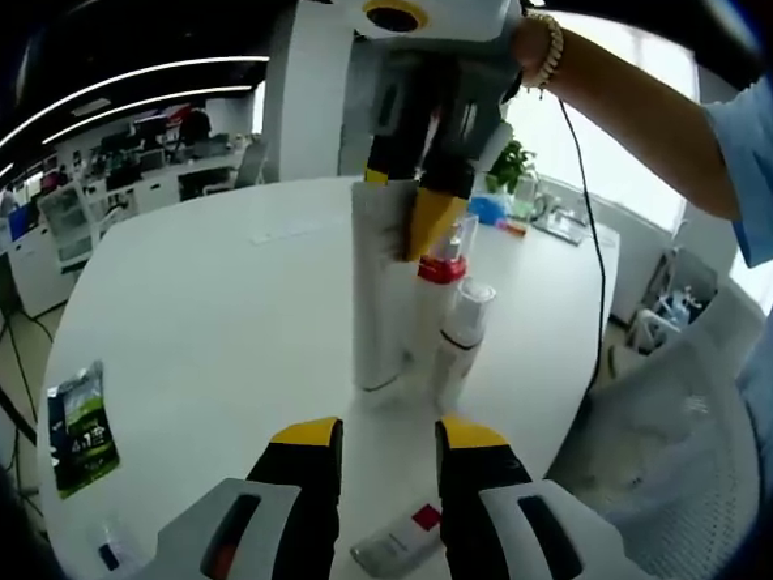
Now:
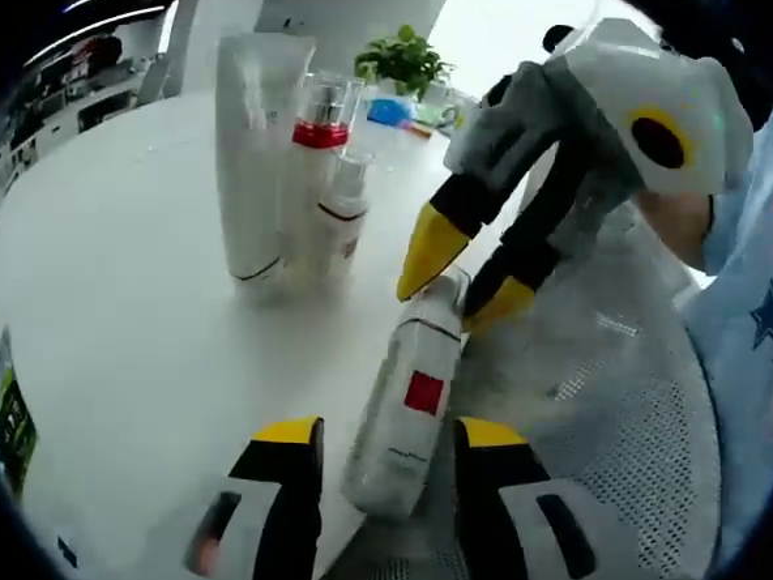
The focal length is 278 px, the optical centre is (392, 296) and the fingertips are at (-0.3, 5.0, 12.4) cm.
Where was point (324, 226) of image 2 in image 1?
[445, 352]
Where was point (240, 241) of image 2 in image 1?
[371, 359]
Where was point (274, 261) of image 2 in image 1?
[396, 375]
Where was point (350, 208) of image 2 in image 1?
[468, 338]
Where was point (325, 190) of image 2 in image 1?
[446, 318]
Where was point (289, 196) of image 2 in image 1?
[412, 321]
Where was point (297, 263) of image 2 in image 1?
[415, 376]
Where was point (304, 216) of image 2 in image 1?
[426, 339]
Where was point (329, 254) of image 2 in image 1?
[448, 375]
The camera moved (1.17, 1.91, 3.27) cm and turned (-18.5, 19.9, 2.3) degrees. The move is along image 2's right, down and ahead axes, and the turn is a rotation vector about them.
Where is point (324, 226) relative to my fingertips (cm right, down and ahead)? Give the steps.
Match in image 1: (445, 352)
Lens distortion: too large to triangulate
Depth by eye ≈ 17.6 cm
Right of the camera ≈ -4.5 cm
Down from the camera ≈ -4.7 cm
From the fingertips = (right, down, depth) - fingertips = (-4.5, -4.7, 17.6) - (-0.3, 5.0, 12.4) = (-4.2, -9.7, 5.2) cm
Would closing now pinch that exact spot? no
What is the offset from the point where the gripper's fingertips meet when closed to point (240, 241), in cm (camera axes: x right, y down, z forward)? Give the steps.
Match in image 1: (371, 359)
Lens distortion: too large to triangulate
Depth by eye ≈ 15.1 cm
Right of the camera ≈ -9.4 cm
Down from the camera ≈ -3.5 cm
From the fingertips = (right, down, depth) - fingertips = (-9.4, -3.5, 15.1) - (-0.3, 5.0, 12.4) = (-9.1, -8.5, 2.7) cm
Would closing now pinch that exact spot? no
